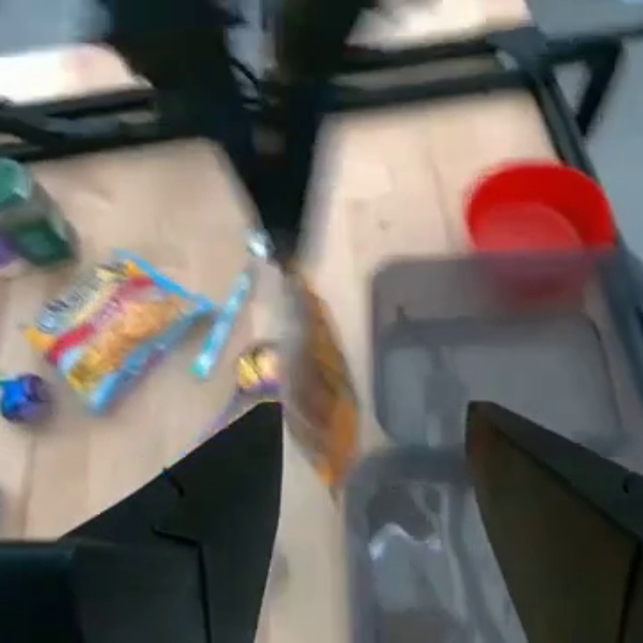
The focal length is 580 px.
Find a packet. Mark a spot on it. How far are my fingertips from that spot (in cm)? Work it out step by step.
Where the fingertips would meet: at (373, 423), depth ≈ 10.9 cm
Packet: at (122, 315), depth ≈ 46.7 cm
Ahead = object depth − fingertip depth = 46.7 − 10.9 = 35.8 cm
Right of the fingertips ≈ -16.8 cm
Down from the fingertips ≈ -2.7 cm
Distance = √(ahead² + right² + down²) = √(35.8² + (-16.8)² + (-2.7)²) = 39.6 cm
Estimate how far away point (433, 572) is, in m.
0.401
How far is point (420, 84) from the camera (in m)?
0.592
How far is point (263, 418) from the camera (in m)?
0.095
